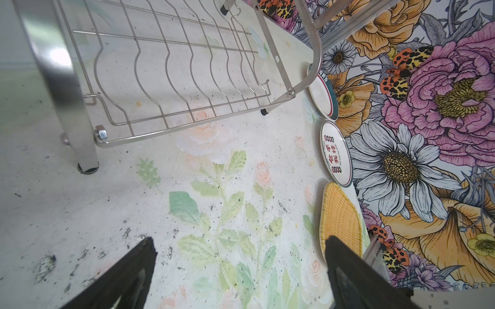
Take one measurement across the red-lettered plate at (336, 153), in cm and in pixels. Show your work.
True size: about 20.2 cm
Edge pixels: (324, 122), (347, 186)
Size in pixels = sqrt((347 - 324)^2 + (186 - 122)^2) = 68 px
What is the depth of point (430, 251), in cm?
54.9
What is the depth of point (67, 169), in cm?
16.6
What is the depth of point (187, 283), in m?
0.206
